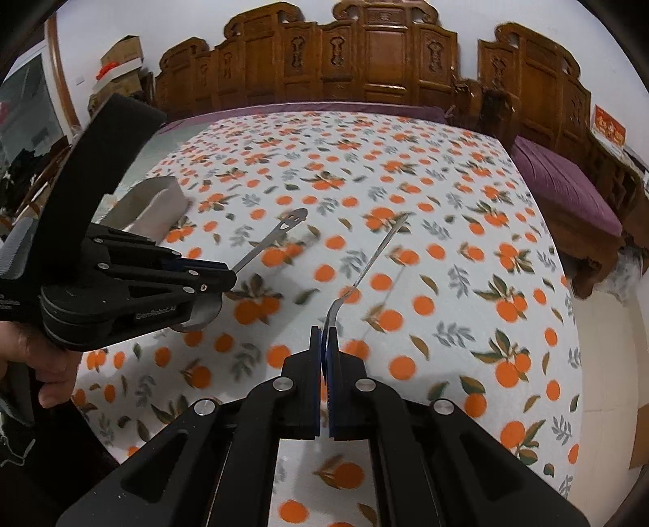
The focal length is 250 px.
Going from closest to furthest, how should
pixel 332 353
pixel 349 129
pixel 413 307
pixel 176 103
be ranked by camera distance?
pixel 332 353 → pixel 413 307 → pixel 349 129 → pixel 176 103

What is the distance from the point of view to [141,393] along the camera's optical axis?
0.17m

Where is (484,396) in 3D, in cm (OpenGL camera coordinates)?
(12.9, -9.8, -15.1)

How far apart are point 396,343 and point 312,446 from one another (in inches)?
4.08

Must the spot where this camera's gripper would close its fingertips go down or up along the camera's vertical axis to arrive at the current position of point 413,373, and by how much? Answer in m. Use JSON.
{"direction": "down", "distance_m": 0.041}

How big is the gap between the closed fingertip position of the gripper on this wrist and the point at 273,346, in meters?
0.08

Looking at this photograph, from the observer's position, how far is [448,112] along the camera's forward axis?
79.5 cm

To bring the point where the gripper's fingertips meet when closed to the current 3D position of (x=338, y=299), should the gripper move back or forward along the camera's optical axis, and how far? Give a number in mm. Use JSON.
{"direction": "forward", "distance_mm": 86}

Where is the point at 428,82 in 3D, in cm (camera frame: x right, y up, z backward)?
(49.6, 90.0, -84.0)

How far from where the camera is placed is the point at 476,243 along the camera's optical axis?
0.818 ft

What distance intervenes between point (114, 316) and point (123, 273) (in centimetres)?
3.4

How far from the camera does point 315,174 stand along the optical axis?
0.36m

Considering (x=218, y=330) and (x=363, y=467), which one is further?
(x=218, y=330)

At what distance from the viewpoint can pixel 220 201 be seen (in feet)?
1.11

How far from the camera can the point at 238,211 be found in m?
0.32

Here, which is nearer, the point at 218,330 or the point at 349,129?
the point at 218,330

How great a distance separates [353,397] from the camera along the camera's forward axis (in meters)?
0.08

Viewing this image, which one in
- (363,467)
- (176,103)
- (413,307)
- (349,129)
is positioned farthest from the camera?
(176,103)

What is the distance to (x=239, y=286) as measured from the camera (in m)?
0.24

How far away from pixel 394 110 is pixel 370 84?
0.23 meters

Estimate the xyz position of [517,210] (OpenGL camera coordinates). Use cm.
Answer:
(29.4, 9.6, -28.4)

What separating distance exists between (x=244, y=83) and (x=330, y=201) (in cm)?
140.5

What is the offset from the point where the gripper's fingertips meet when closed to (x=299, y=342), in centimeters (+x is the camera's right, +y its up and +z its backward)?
(-2.1, -2.0, -6.9)

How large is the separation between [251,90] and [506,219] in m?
1.49

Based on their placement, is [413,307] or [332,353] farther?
[413,307]

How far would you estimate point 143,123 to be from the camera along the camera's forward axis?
63 millimetres

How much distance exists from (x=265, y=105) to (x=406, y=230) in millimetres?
1293
